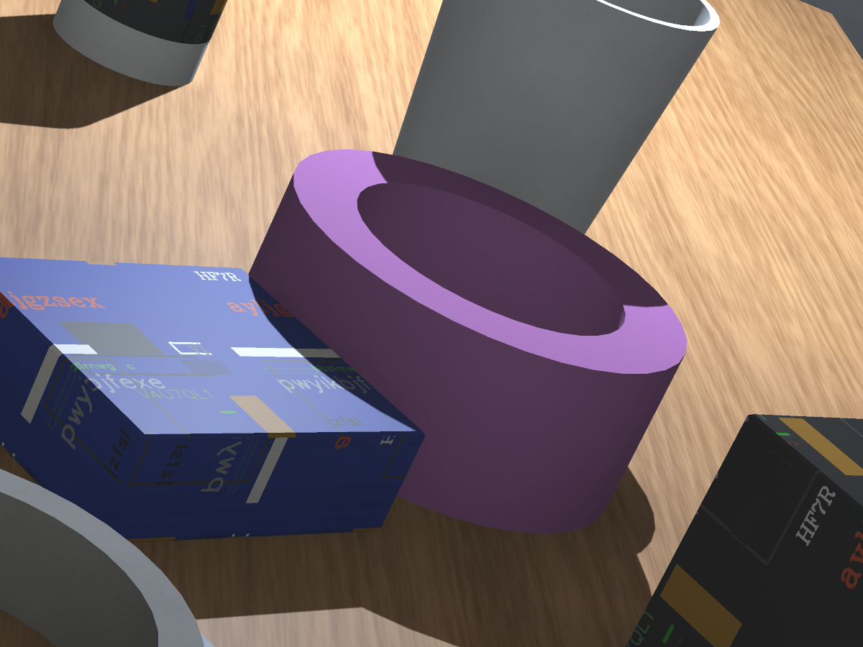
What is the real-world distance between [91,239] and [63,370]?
0.485ft

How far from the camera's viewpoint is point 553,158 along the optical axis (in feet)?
2.73

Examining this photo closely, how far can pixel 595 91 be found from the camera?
2.698ft

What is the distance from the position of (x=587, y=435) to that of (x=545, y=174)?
120mm

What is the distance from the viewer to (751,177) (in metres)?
1.12

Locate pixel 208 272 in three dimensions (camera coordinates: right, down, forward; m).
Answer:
(-0.055, -0.013, 0.729)

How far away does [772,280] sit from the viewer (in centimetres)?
101.6

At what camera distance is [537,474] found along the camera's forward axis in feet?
2.41

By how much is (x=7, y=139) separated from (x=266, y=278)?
120 mm

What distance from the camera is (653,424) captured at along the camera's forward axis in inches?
33.38

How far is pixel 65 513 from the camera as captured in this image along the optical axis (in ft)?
1.96

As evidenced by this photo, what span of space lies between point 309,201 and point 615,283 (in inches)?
3.66

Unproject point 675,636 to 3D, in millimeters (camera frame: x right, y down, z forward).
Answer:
(55, 70, 668)

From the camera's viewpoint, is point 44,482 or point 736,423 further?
point 736,423

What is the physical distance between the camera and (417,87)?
85.4 centimetres

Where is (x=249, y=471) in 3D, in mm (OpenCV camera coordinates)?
(-41, 33, 663)

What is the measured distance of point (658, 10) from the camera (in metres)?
0.87

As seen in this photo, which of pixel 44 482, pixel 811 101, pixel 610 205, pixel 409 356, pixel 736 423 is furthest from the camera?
pixel 811 101

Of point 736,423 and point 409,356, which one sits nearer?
point 409,356

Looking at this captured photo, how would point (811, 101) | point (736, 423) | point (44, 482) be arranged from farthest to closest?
1. point (811, 101)
2. point (736, 423)
3. point (44, 482)

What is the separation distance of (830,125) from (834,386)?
1.033 feet

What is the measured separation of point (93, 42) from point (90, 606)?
1.181ft

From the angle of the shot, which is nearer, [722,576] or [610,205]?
[722,576]
